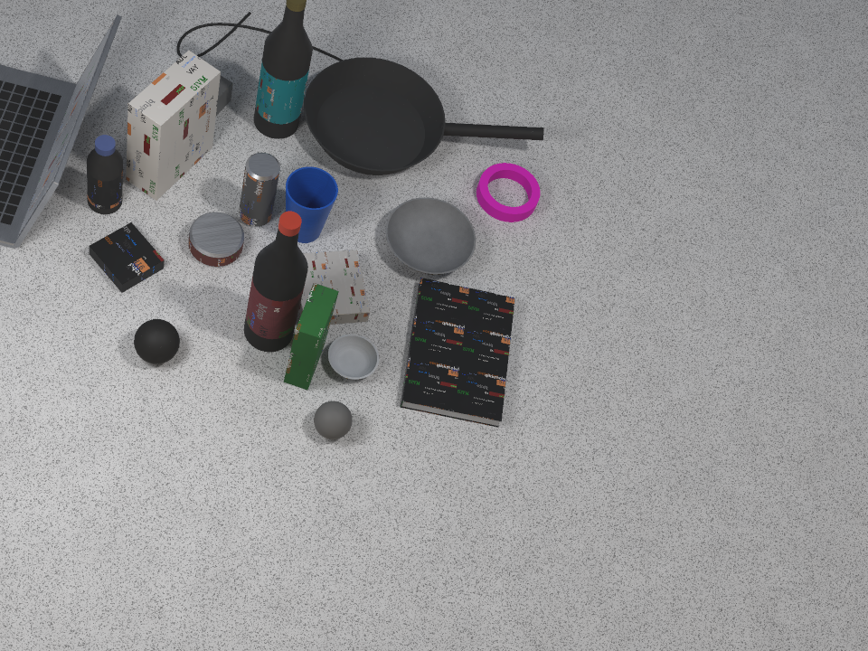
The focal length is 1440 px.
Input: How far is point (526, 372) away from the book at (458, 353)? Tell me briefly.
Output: The distance is about 0.12 m.
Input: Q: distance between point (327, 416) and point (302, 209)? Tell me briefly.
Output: Around 0.33 m, point to point.
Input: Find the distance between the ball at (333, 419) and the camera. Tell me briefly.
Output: It's about 2.10 m away.
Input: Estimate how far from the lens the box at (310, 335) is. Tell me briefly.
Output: The box at (310, 335) sits about 2.04 m away.
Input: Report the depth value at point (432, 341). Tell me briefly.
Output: About 2.24 m.
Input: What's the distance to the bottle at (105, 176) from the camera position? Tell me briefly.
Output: Around 2.18 m.
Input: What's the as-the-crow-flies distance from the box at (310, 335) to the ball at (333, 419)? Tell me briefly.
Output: Around 0.14 m.
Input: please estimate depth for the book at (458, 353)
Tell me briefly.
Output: 2.24 m, roughly.
